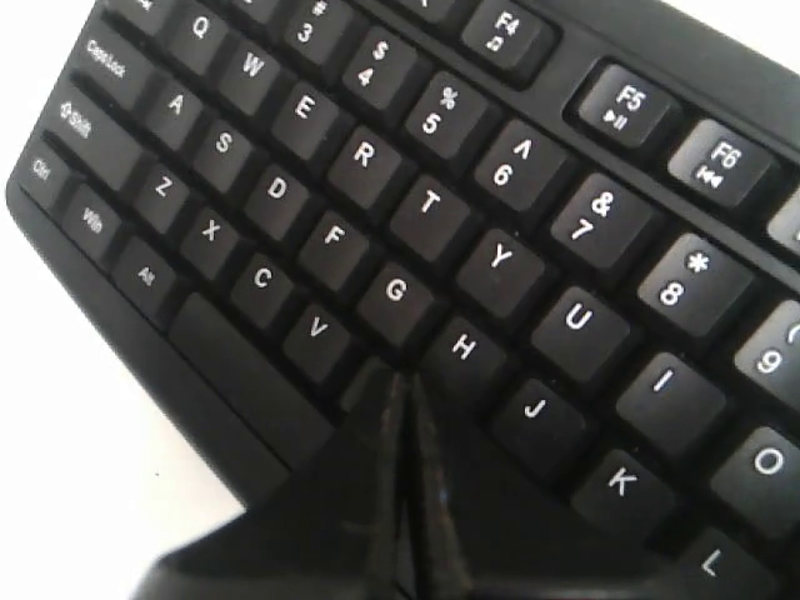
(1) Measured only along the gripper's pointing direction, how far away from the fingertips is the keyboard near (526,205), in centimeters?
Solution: 1.8 centimeters more.
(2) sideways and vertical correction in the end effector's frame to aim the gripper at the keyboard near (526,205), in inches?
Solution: You'd move 0.9 inches right and 1.7 inches up.
